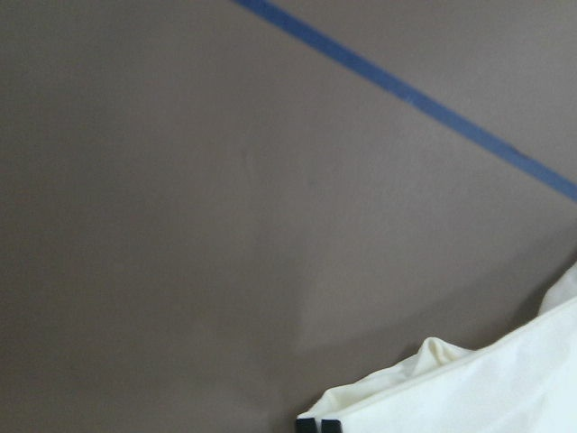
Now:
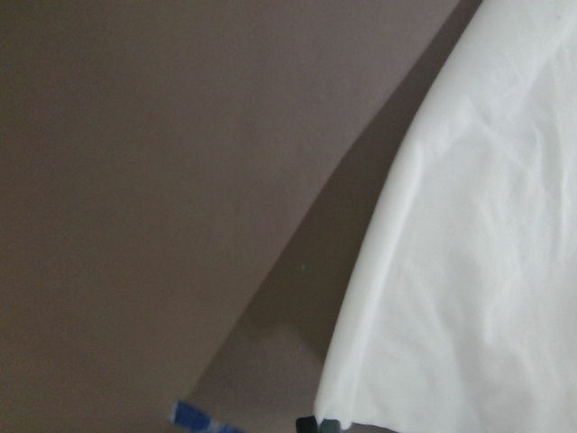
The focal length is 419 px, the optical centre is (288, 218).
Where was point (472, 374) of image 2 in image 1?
out of view
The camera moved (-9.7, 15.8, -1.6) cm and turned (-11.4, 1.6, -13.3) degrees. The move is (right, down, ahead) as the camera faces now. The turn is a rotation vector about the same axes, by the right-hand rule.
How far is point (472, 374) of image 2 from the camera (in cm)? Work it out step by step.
Same point in image 1: out of view, so can't triangulate
Depth by eye ≈ 23.9 cm
